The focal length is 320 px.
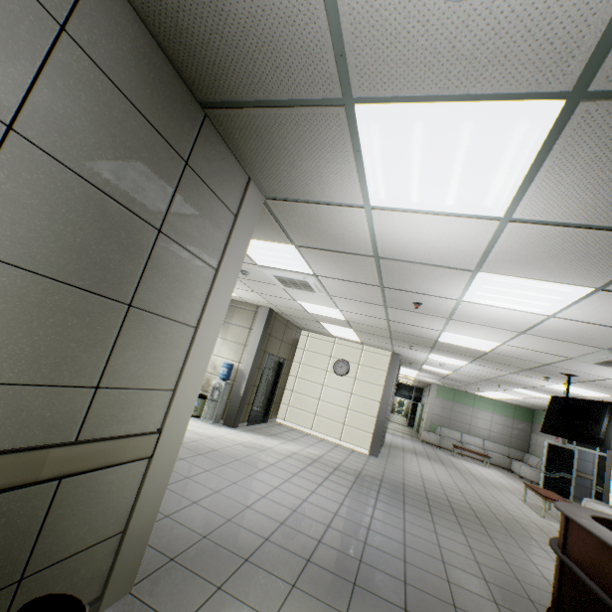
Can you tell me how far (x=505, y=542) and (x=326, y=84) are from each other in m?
7.47

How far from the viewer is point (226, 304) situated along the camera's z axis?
272 cm

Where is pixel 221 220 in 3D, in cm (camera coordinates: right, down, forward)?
(-67, -67, 248)

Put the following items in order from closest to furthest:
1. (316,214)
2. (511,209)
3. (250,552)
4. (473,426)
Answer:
1. (511,209)
2. (316,214)
3. (250,552)
4. (473,426)

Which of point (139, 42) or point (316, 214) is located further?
point (316, 214)

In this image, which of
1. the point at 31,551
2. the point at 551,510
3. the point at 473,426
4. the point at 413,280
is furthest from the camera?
the point at 473,426

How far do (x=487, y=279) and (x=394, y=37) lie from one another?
263cm

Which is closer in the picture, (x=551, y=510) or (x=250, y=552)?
(x=250, y=552)

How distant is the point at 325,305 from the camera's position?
661cm

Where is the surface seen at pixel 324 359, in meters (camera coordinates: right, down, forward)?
(0.64, 1.86, 11.13)

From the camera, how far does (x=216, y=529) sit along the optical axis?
3.43 m

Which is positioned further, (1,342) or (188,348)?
(188,348)

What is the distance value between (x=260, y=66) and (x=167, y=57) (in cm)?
57

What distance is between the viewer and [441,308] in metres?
4.66

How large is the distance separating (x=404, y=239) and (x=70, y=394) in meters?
2.76

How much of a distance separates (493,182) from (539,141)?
0.36 m

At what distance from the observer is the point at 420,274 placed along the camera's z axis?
3674 millimetres

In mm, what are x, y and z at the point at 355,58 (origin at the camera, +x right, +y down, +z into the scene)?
(226, -1140, 1468)

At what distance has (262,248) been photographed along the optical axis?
4321mm

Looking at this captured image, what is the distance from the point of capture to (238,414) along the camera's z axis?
830 centimetres

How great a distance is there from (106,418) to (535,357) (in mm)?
6725

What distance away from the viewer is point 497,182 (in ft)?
6.46

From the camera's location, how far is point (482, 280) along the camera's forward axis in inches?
133
